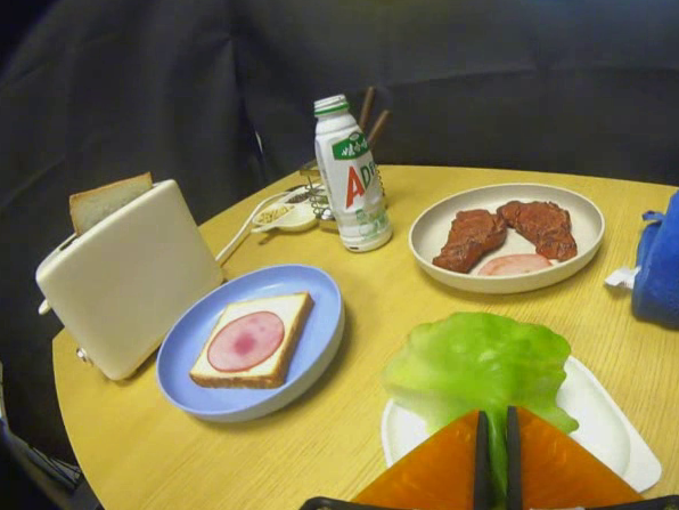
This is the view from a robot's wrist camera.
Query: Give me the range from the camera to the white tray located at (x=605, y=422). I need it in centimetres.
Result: Maybe 14.8 cm.
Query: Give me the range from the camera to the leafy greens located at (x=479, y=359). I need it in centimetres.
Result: Maybe 14.8 cm.
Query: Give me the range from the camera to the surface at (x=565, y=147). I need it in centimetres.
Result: Maybe 51.7 cm.
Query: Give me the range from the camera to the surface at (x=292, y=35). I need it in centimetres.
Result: Maybe 81.1 cm.
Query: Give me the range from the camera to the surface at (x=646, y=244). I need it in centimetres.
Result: Maybe 26.2 cm.
